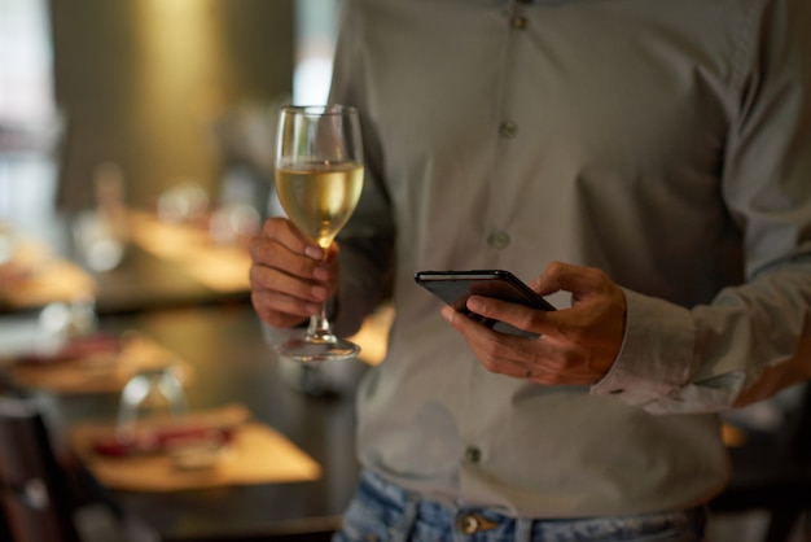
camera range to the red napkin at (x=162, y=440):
2.45 m.
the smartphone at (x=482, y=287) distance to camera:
1.41 m.
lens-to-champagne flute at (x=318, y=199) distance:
1.53 m.
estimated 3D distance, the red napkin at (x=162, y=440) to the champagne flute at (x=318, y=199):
1.00 m.
